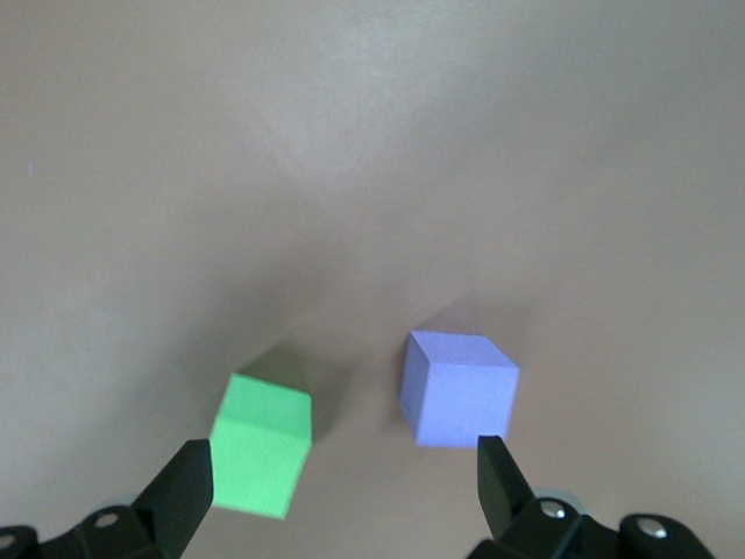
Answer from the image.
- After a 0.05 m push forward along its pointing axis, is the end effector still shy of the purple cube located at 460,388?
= Yep.
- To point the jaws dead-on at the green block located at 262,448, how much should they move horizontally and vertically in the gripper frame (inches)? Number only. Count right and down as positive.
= [-2.3, +2.2]
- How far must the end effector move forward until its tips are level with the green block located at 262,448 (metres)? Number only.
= 0.108
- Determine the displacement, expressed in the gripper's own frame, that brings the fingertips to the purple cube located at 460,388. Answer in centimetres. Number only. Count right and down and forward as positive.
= [+6.6, +2.3, +12.1]
